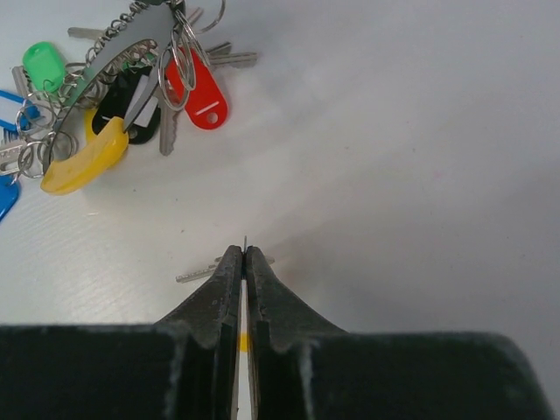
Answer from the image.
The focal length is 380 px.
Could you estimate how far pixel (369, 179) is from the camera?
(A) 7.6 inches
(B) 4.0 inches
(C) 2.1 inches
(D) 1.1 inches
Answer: A
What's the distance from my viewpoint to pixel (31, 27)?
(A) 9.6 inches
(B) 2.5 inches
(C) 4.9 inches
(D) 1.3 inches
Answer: A
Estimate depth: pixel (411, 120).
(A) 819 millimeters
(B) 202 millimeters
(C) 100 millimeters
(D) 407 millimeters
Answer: B
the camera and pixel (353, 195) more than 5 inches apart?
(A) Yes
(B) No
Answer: A
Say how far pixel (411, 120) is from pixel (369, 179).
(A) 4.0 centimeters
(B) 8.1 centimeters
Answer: A
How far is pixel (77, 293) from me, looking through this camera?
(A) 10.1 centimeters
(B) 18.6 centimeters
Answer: B
